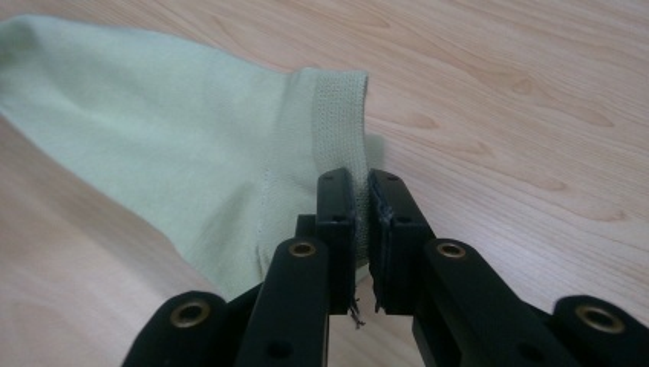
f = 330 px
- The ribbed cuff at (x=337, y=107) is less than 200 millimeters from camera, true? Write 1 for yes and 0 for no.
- 1
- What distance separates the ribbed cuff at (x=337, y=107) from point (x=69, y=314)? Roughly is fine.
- About 188 millimeters.
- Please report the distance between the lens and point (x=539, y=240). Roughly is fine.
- About 188 millimeters.
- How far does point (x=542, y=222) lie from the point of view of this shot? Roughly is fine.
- About 192 millimeters.
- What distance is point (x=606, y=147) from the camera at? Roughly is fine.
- About 208 millimeters.
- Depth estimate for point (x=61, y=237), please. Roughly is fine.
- About 198 millimeters.
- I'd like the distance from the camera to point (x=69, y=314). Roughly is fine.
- About 180 millimeters.
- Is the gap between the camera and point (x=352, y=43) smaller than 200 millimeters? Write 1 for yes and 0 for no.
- 0
